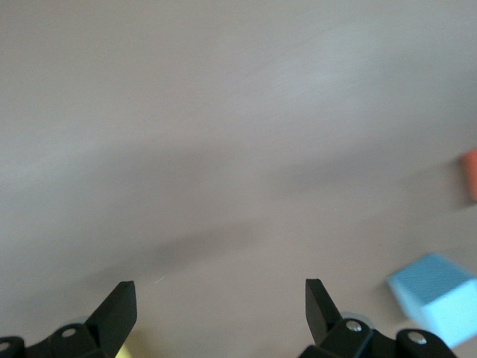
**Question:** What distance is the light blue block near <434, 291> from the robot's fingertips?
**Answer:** 26.6 cm

